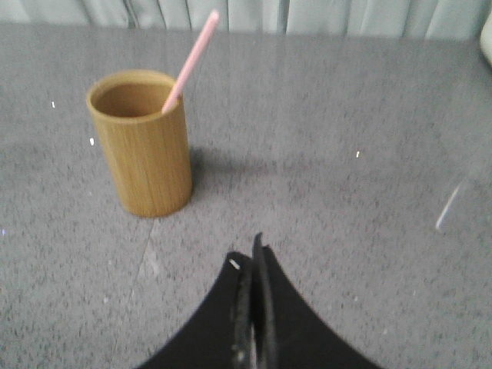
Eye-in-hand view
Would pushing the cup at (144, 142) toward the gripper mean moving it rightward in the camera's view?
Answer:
Yes.
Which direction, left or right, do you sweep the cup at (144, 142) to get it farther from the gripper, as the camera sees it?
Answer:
Left.
